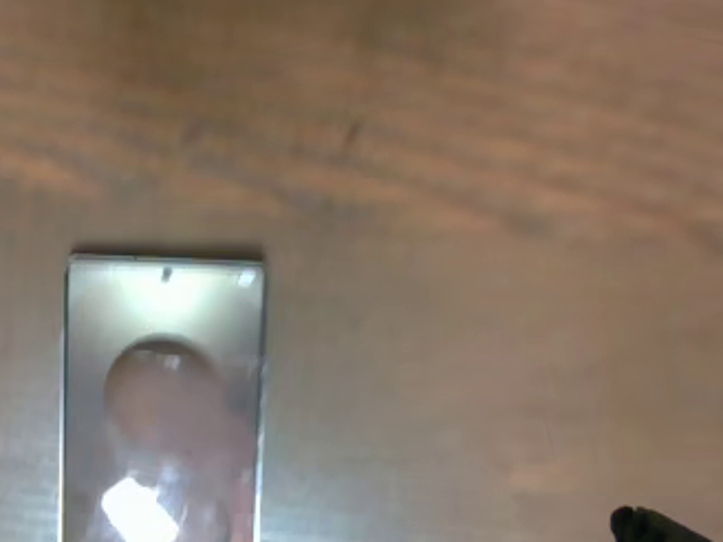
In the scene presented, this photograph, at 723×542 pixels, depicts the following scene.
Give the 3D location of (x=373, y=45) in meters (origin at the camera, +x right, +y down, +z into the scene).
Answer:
(0.004, -0.089, 0.288)

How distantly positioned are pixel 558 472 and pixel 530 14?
0.626 feet

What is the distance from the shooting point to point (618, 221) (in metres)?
0.315

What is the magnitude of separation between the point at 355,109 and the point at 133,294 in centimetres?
11.3

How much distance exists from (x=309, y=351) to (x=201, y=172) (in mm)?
83

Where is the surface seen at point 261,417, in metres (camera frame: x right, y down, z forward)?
(-0.041, 0.059, 0.285)

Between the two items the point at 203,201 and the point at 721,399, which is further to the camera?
the point at 721,399

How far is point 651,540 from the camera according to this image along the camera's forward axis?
9.0cm

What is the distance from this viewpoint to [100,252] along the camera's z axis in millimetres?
269

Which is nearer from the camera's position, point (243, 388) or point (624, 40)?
point (243, 388)

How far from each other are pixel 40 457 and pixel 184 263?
9.6 cm

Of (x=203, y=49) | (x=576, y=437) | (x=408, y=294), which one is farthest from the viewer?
(x=576, y=437)

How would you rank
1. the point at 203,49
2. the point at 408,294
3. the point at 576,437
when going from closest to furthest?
1. the point at 203,49
2. the point at 408,294
3. the point at 576,437

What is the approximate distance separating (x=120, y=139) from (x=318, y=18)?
9.0cm

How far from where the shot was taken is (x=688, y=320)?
325 mm

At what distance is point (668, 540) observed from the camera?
0.087 metres

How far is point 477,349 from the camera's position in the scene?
30.5cm

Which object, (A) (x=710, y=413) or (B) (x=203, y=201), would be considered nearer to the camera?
(B) (x=203, y=201)

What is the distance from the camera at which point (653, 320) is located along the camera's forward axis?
12.66 inches

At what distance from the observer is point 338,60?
285mm

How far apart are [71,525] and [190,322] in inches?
3.69

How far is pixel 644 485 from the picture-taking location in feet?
1.068

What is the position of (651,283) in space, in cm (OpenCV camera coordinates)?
(12.1, 0.5, 32.0)
